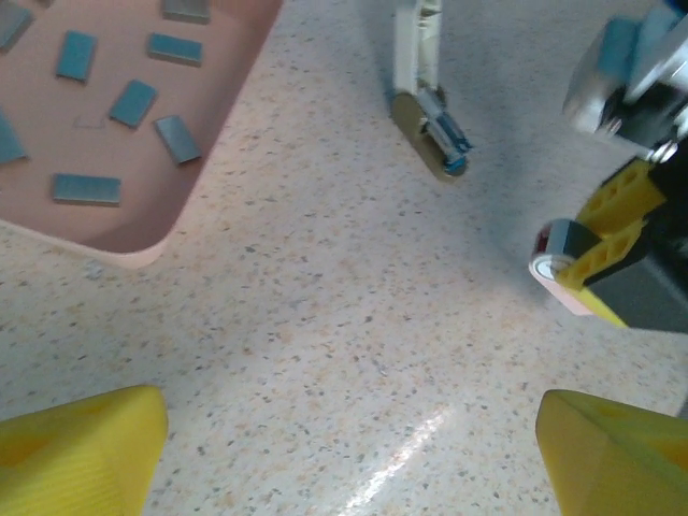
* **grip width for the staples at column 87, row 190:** 1.3 cm
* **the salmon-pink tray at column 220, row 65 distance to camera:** 23.9 cm
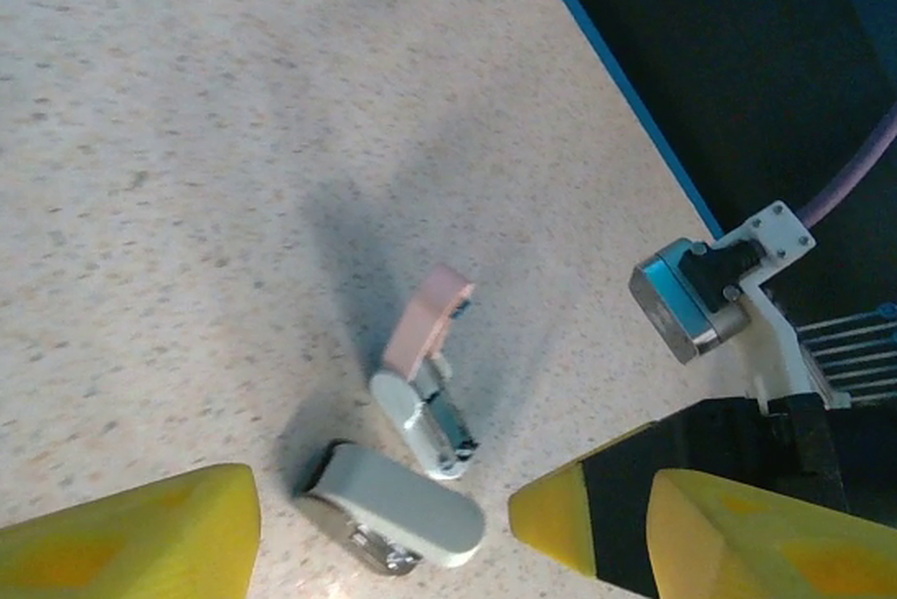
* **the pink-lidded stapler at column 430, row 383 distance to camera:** 28.8 cm
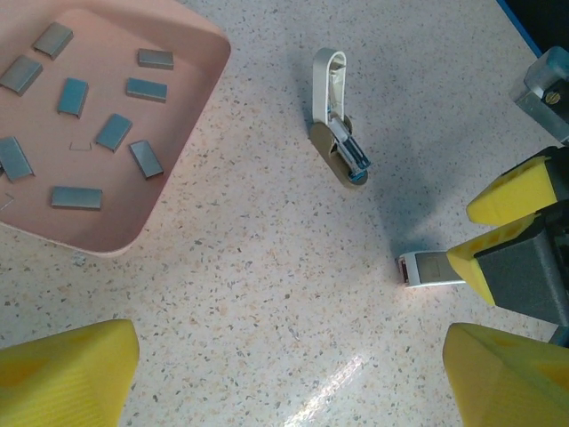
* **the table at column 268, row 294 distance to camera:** 24.6 cm
